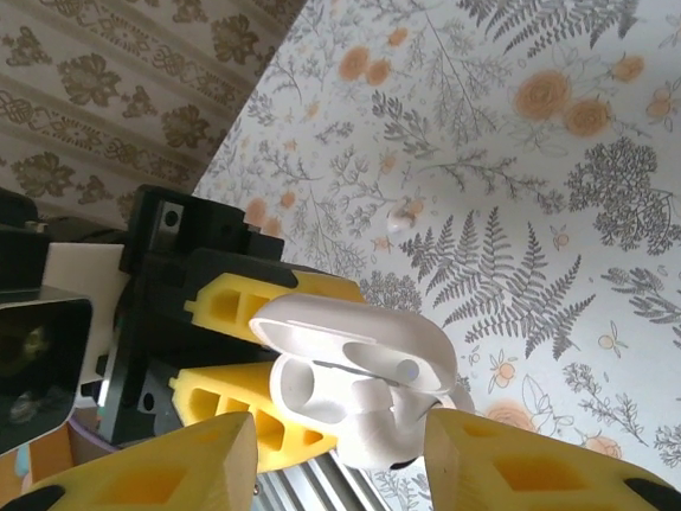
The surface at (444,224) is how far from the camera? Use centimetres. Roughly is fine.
39 centimetres from the camera.
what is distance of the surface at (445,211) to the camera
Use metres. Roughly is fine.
Roughly 0.39 metres from the viewpoint.
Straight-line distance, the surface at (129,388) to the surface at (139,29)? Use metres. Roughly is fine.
Somewhere around 0.55 metres.
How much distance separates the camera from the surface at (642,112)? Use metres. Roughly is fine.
The camera is 0.31 metres from the surface at (642,112).
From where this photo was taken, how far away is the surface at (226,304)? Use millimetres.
Around 152 millimetres.
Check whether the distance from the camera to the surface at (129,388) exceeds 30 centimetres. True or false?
false
